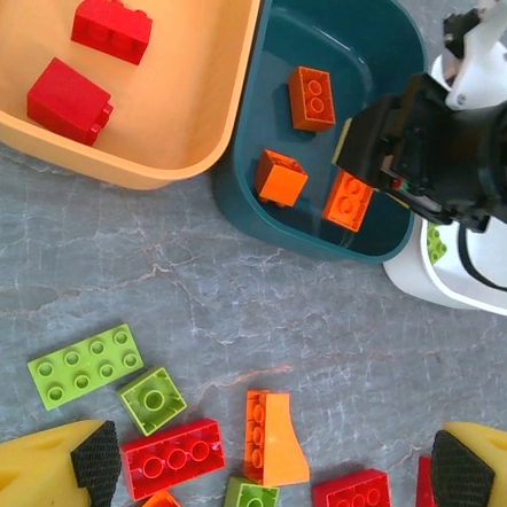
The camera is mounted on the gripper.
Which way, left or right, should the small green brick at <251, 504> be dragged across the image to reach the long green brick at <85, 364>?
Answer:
Left
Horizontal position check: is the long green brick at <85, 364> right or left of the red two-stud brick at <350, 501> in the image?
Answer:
Left
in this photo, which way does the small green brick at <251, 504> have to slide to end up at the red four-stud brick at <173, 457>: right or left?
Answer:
Left
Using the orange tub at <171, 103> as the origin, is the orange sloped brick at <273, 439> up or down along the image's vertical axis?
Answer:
Down
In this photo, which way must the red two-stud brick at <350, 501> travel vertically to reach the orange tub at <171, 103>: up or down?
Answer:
Up
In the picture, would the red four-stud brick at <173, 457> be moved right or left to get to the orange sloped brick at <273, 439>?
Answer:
Right
